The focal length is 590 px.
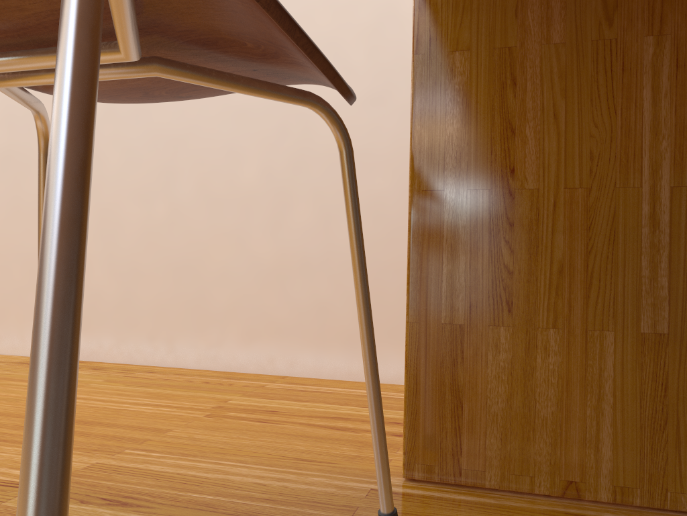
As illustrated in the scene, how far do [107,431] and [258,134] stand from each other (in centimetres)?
75

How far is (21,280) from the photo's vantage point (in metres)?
1.50

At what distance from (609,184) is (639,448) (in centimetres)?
26

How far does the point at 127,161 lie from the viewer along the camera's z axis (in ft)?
4.69

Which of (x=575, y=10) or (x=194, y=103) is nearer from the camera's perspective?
(x=575, y=10)

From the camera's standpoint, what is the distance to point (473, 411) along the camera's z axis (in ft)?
2.04

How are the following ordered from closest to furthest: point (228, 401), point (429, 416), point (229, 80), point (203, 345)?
point (229, 80) < point (429, 416) < point (228, 401) < point (203, 345)

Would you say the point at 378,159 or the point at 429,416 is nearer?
the point at 429,416

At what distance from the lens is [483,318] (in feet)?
2.04

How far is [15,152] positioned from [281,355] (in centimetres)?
88

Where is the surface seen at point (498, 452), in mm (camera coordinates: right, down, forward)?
(160, 200, 613)

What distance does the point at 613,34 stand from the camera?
599 mm

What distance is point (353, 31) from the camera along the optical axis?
129cm

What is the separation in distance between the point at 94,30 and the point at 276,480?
1.79ft

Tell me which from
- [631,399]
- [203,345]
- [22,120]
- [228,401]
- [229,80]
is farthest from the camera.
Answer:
[22,120]

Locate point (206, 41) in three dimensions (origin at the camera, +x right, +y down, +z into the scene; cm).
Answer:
(-8, -13, 36)

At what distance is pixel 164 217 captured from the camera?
1.40 meters

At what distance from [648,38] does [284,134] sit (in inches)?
33.5

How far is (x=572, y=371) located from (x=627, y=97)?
279 millimetres

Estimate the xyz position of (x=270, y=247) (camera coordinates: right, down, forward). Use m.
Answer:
(-0.16, -0.02, 1.32)

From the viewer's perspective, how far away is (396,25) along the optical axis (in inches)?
49.6

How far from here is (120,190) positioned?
1.43 metres

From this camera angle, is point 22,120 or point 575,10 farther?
point 22,120
